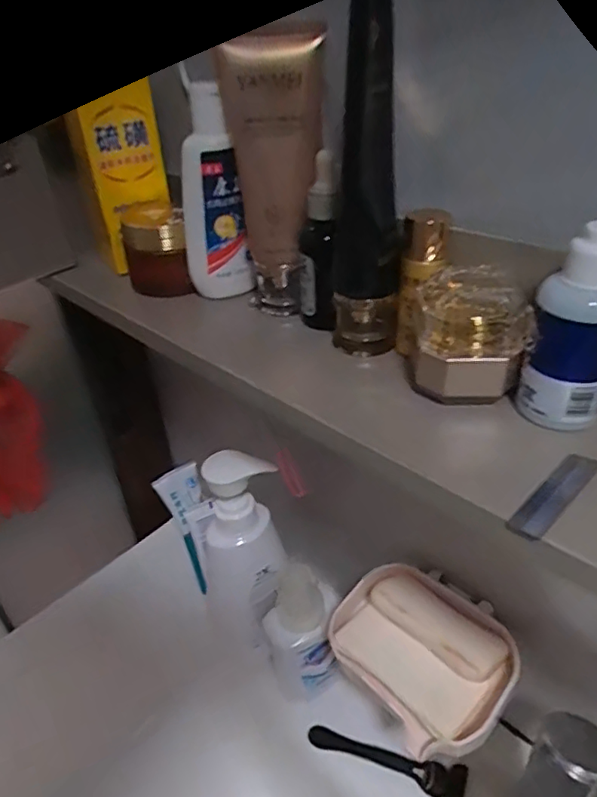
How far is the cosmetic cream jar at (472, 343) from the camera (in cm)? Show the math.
Endpoints: (472, 266), (472, 404)
Actual size: about 6.8 cm
Size in the image = 404 - 266 = 138 px
Focal length: about 570 px
Depth = focal length * actual size / size in the image = 570 * 6.8 / 138 = 28.1 cm
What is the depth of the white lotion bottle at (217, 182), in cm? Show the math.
Endpoints: (182, 66), (220, 300)
Actual size: about 15.4 cm
Size in the image = sqrt((220 - 182)^2 + (300 - 66)^2) = 237 px
Depth = focal length * actual size / size in the image = 570 * 15.4 / 237 = 37.0 cm
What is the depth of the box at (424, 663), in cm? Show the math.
Endpoints: (365, 575), (489, 735)
Actual size: about 15.0 cm
Size in the image = sqrt((489 - 365)^2 + (735 - 575)^2) = 202 px
Depth = focal length * actual size / size in the image = 570 * 15.0 / 202 = 42.3 cm
